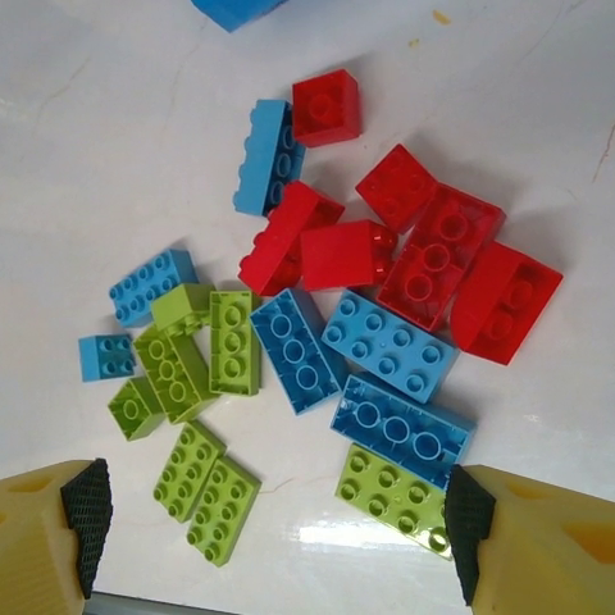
Give the along-axis distance from the fingertip plane to the red bricks. Use cm. Round it.
Answer:
16 cm ahead.
In the left-right direction, how far is the red bricks from the fingers (cm)? Round it.
Answer:
Estimate: 7 cm right.
